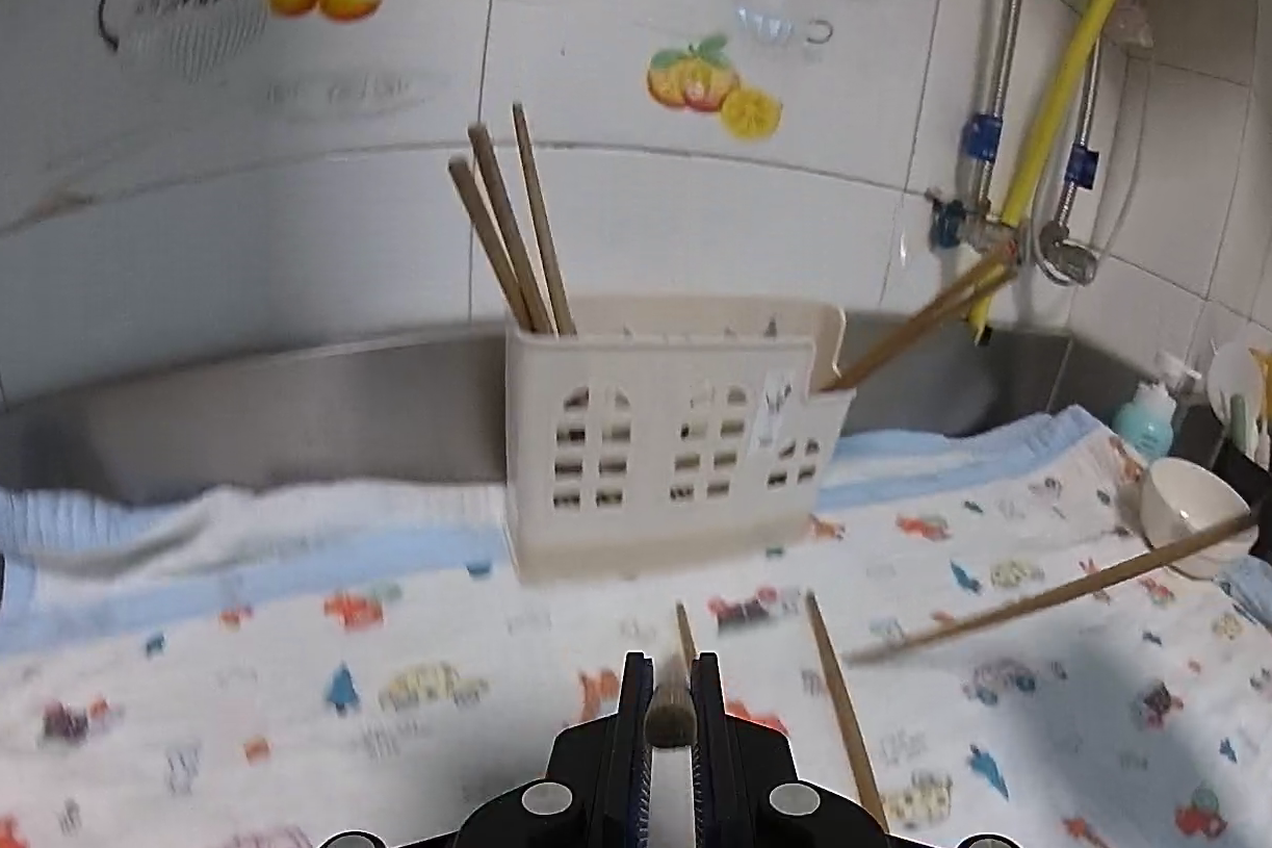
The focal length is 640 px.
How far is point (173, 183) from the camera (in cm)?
23.3
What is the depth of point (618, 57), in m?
0.31
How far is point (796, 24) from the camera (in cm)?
33.2
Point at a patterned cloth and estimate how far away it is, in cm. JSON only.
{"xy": [302, 737], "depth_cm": 23.8}
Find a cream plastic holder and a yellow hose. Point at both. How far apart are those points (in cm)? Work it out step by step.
Cream plastic holder: pixel (671, 432), depth ≈ 31.8 cm
Yellow hose: pixel (1035, 145), depth ≈ 43.0 cm
Gap across the image ≈ 42.5 cm
Depth gap = 43.0 − 31.8 = 11.2 cm
Total distance = √(gap across the image² + depth gap²) = √(42.5² + 11.2²) = 44.0 cm
